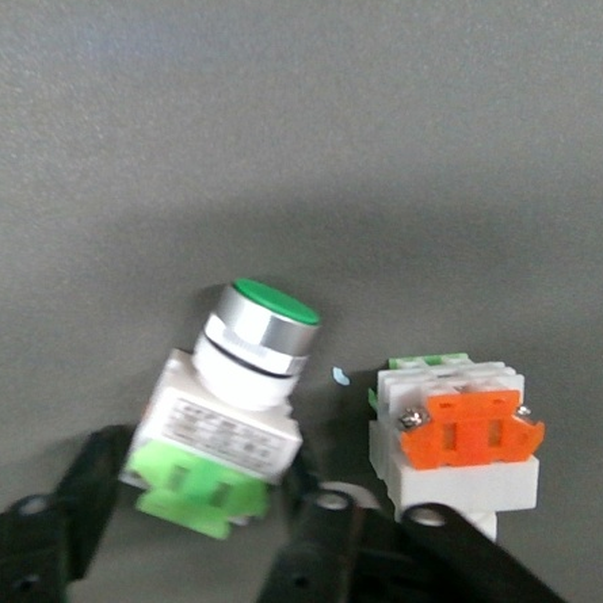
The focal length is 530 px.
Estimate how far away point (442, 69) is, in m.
0.141
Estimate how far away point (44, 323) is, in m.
0.150
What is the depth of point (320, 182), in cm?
14.6
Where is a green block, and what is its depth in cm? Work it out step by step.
Location: (195, 493)
Edge pixels: (128, 466), (254, 516)
Size in the image = sqrt((254 - 128)**2 + (516 - 466)**2) = 136 px
Real size ~ 3.5 cm
Distance from the camera = focal length * real size / size in the image = 530 * 3.5 / 136 = 13.6 cm
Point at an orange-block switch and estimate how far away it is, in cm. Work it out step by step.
Location: (473, 427)
Edge pixels: (402, 434), (542, 423)
Size in the image = sqrt((542 - 402)**2 + (434 - 423)**2) = 140 px
Real size ~ 3.6 cm
Distance from the camera = focal length * real size / size in the image = 530 * 3.6 / 140 = 13.6 cm
